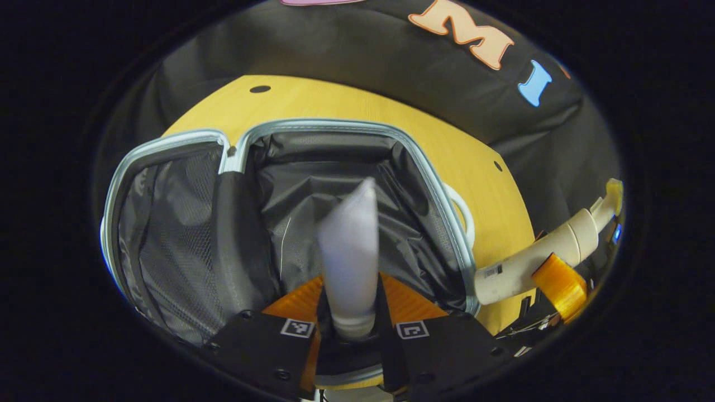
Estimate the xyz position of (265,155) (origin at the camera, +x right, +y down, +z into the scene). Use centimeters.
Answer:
(-10.9, -6.6, 18.5)

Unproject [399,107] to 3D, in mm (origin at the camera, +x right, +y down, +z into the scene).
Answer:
(127, -334, 458)

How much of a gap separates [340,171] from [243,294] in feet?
0.648

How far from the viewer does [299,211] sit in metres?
0.207

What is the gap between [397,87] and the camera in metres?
0.420

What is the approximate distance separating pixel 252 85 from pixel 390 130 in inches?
16.79

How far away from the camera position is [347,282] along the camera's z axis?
9.1 cm

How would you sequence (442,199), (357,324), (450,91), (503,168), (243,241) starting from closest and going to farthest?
(357,324), (243,241), (442,199), (450,91), (503,168)

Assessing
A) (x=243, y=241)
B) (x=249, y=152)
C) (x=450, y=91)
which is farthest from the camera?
(x=450, y=91)

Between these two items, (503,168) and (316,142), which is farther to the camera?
(503,168)

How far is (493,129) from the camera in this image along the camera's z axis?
0.507m

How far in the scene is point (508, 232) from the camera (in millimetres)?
356

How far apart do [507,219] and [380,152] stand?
1.472ft

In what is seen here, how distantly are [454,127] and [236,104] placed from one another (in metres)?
0.697

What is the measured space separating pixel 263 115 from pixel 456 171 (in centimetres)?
45.2

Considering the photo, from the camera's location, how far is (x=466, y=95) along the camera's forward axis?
39.7 centimetres

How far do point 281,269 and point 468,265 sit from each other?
0.692 feet

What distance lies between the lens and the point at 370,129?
218 mm

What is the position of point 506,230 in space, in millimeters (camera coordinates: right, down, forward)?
(407, 82, 356)

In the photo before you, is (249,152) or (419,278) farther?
(419,278)

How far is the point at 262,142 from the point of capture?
0.168 metres

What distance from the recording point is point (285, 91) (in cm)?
33.6
